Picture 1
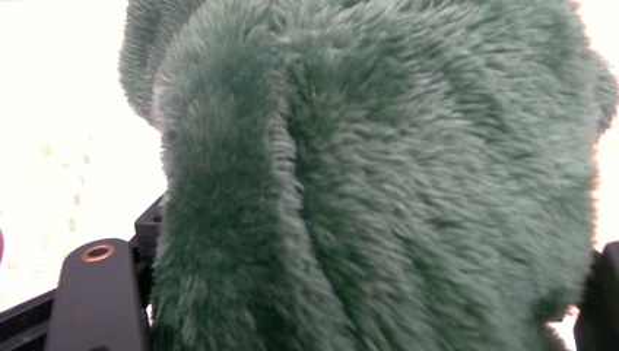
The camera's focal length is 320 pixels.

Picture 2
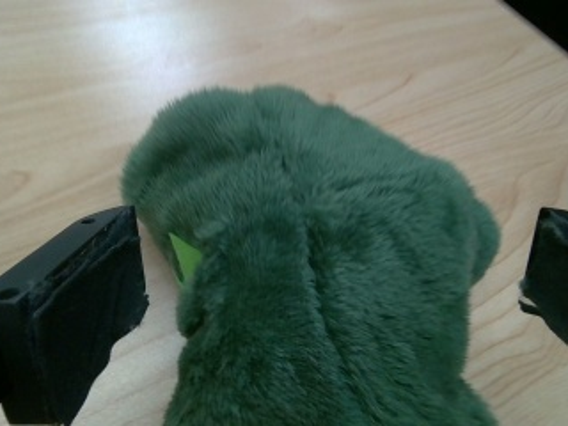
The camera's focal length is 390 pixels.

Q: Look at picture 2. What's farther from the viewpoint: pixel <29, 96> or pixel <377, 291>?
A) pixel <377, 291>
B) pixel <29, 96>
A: B
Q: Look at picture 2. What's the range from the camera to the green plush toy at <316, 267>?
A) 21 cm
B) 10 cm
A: B
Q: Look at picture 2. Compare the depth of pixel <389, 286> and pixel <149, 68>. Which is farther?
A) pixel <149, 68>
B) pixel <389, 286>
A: A
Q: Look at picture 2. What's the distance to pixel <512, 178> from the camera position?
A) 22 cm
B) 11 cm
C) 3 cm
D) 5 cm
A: A
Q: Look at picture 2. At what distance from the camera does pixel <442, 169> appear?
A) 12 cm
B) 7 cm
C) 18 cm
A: A
